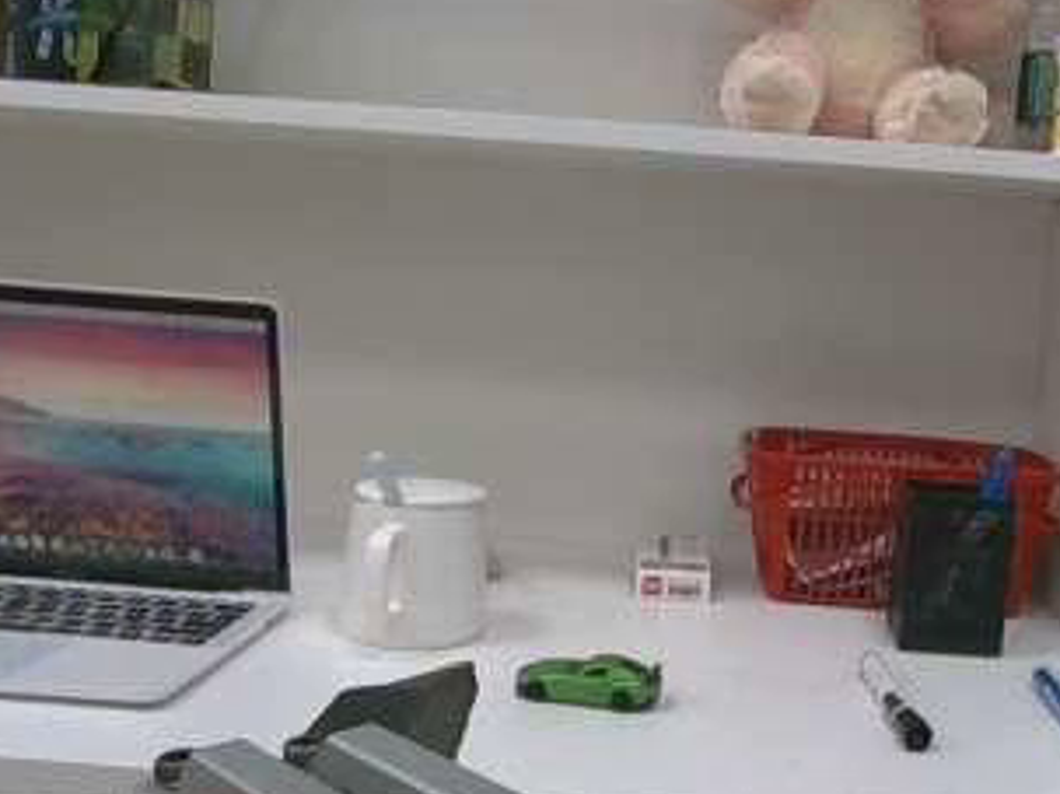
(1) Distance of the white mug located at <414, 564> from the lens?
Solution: 0.842 m
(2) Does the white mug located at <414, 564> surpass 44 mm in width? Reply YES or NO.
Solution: YES
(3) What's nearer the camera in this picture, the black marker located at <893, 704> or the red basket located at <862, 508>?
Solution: the black marker
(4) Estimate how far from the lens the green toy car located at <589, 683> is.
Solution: 0.764 m
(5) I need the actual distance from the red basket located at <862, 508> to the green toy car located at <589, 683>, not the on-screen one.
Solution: 0.320 m
